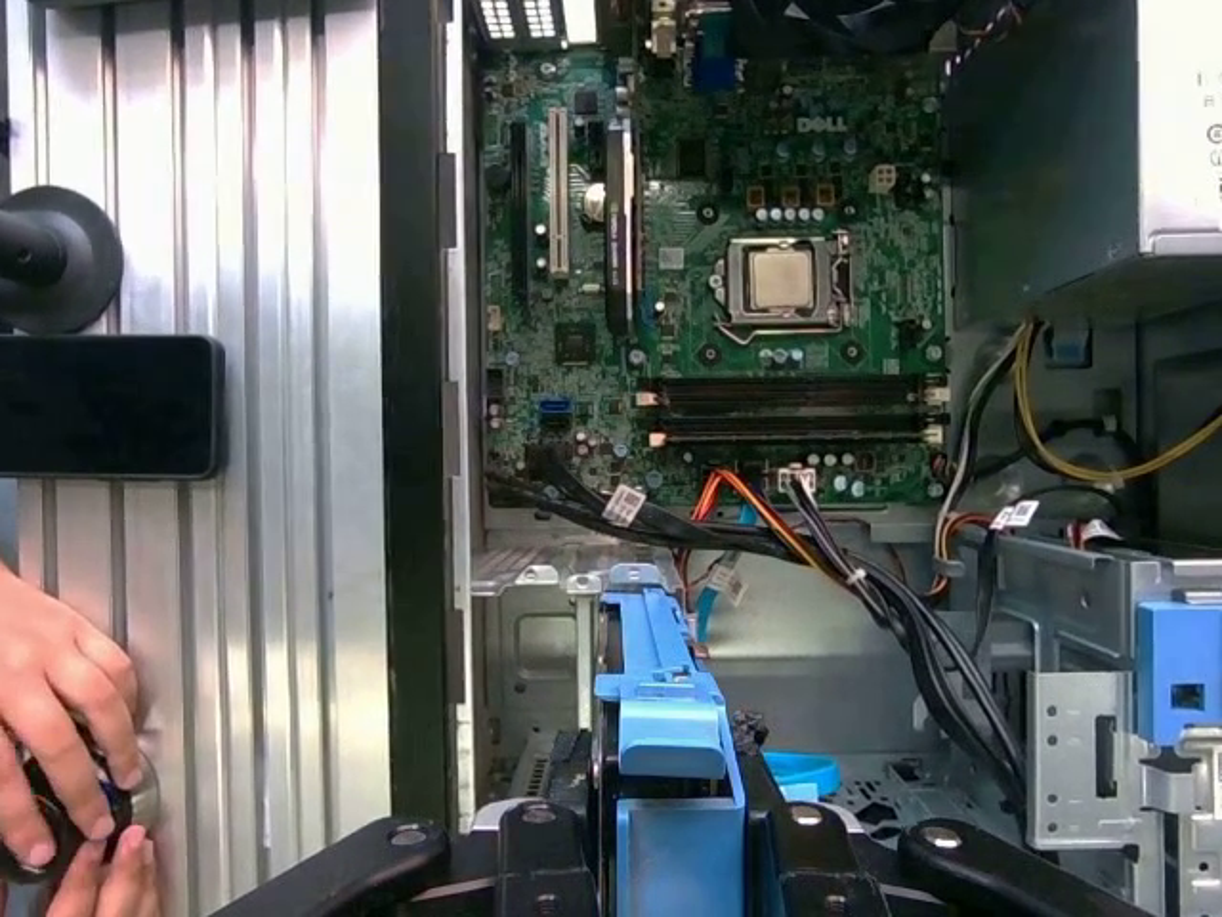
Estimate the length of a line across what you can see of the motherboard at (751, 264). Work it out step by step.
Physical size: about 24.4 cm
Edges: (484, 264), (942, 264)
Size in the image = 942 - 484 = 458 px
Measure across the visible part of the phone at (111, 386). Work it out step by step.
Physical size: about 7.8 cm
Edges: (110, 478), (112, 336)
Size in the image = sqrt((112 - 110)^2 + (478 - 336)^2) = 142 px
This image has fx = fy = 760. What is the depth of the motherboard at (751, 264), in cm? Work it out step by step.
Depth = focal length * physical size / size in the image = 760 * 24.4 / 458 = 40.5 cm
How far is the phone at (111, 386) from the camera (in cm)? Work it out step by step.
Depth = focal length * physical size / size in the image = 760 * 7.8 / 142 = 41.7 cm
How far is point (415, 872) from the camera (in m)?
0.097
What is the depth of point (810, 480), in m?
0.380
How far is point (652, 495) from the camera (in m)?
0.402
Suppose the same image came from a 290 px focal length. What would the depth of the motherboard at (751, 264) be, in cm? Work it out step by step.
Depth = focal length * physical size / size in the image = 290 * 24.4 / 458 = 15.4 cm
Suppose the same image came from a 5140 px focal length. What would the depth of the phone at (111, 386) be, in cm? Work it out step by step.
Depth = focal length * physical size / size in the image = 5140 * 7.8 / 142 = 282.3 cm
